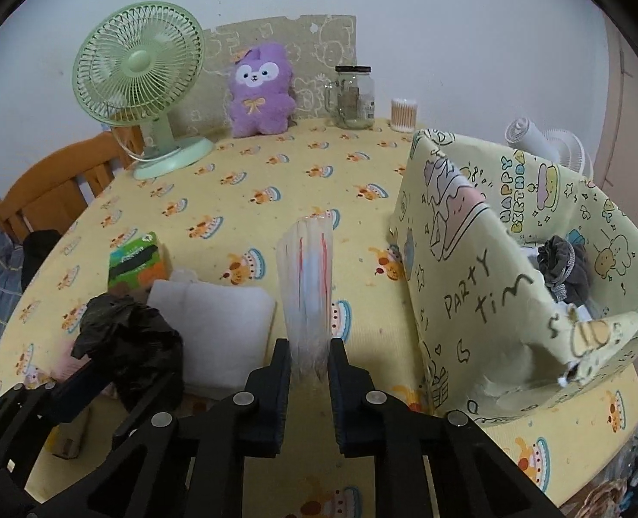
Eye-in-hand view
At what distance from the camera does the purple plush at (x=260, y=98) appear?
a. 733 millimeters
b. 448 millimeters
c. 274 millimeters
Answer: b. 448 millimeters
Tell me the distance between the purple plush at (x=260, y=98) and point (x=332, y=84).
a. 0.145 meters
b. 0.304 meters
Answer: a. 0.145 meters
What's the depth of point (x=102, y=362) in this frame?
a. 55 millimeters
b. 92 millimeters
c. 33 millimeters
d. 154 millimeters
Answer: b. 92 millimeters
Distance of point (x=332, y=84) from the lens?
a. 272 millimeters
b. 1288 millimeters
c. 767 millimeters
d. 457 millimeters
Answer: d. 457 millimeters
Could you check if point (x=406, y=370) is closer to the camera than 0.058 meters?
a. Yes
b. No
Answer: b. No
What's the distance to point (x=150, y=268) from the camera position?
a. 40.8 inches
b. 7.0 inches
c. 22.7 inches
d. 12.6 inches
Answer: b. 7.0 inches
